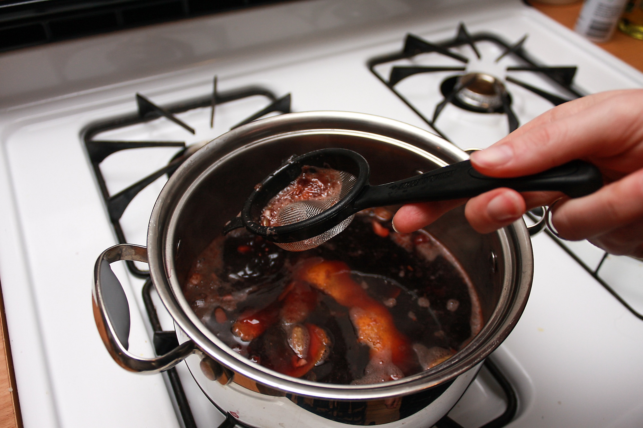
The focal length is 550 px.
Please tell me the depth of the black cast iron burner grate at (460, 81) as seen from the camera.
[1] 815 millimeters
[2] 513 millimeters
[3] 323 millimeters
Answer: 2
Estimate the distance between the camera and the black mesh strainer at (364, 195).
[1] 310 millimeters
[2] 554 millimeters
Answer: 1
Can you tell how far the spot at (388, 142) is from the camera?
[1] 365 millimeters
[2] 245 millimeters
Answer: 1
